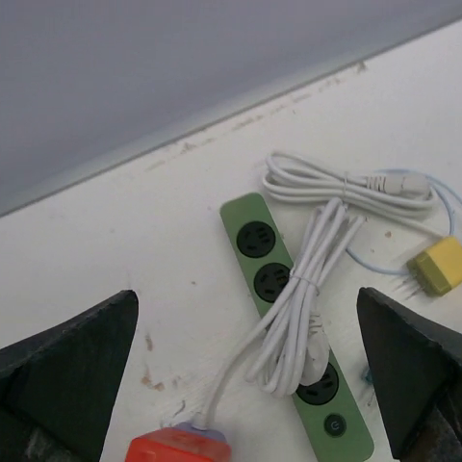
Prompt: If grasping right here misses the yellow plug seen at (443,265), was the gripper too far to the right or left in the camera view?
Response: Left.

Prompt: After turning the image a quarter turn counterclockwise, would the socket seen at (332,419) sit above or below the yellow plug seen at (443,265)?
Response: Below.

Prompt: Scanning the camera image from right to left, does the socket seen at (332,419) show up later than the gripper?
Response: No.

